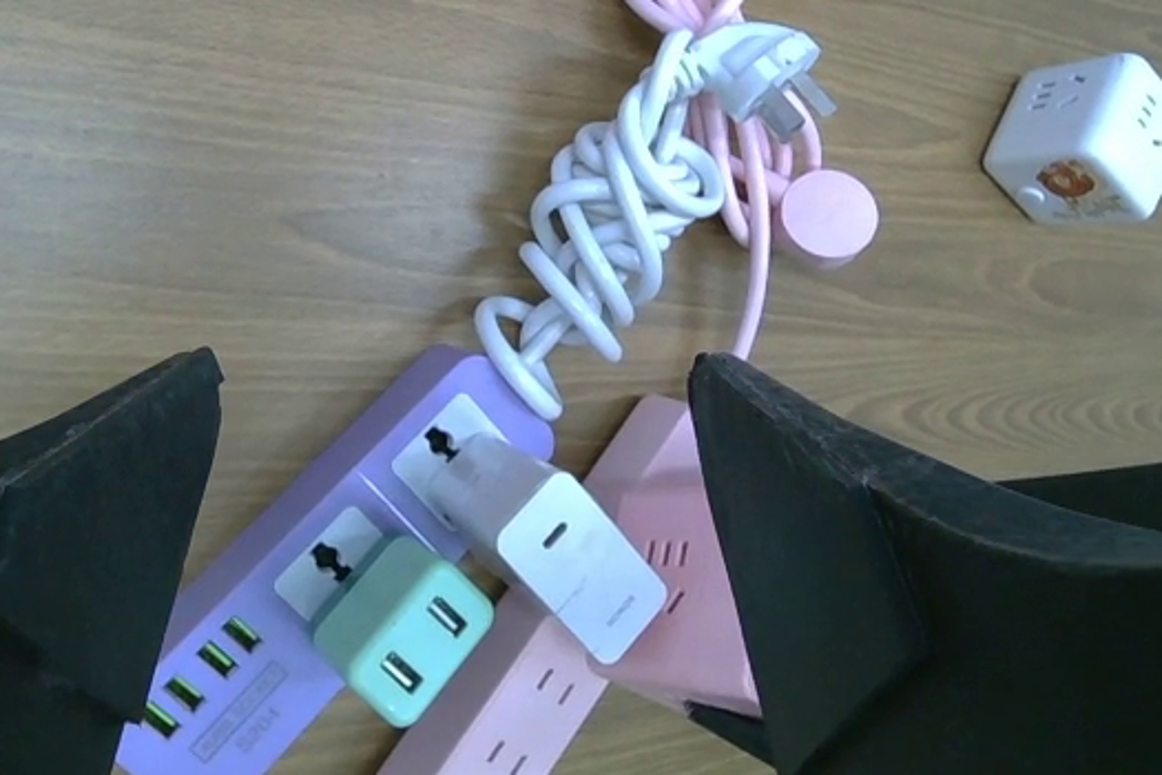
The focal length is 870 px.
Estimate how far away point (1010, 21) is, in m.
0.43
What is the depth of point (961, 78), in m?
0.42
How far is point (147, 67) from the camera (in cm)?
27.0
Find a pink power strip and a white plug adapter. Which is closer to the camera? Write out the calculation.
Pink power strip: pixel (510, 714), depth ~ 28.8 cm
White plug adapter: pixel (1085, 149), depth ~ 37.5 cm
Depths: 28.8 < 37.5
Closer to the camera: pink power strip
